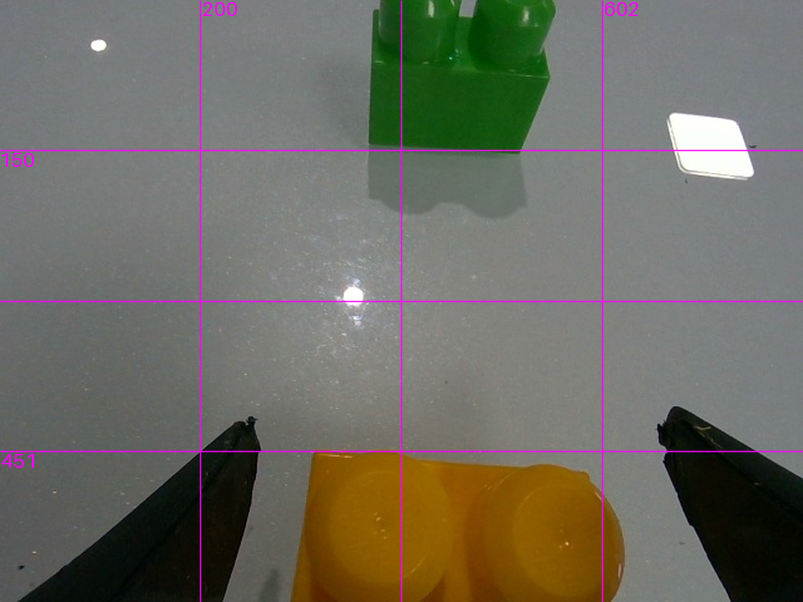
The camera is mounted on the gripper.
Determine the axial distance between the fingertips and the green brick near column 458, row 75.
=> 114 millimetres
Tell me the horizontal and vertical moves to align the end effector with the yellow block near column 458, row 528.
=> 2 millimetres to the right, 14 millimetres down
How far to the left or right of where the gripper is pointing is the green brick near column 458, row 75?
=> 11 millimetres to the right
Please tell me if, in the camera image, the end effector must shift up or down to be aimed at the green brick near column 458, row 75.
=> up
